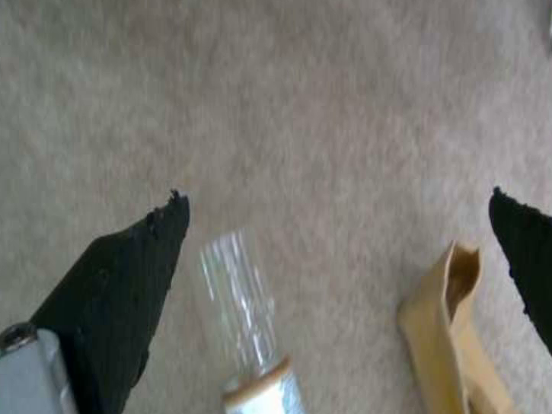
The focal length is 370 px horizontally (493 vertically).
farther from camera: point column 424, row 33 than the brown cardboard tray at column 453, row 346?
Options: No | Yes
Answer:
Yes
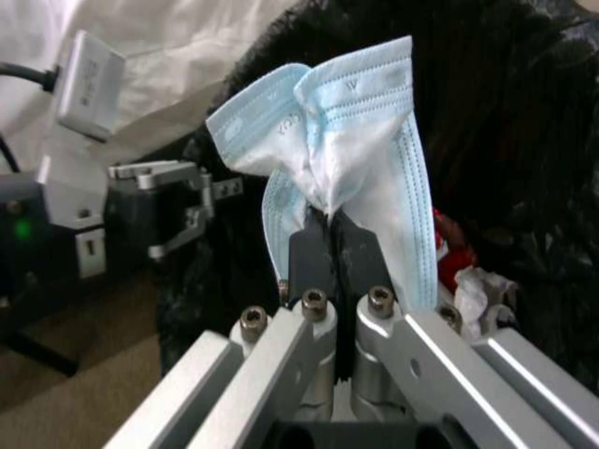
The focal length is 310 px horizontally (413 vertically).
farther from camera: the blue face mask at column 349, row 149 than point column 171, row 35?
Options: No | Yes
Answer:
No
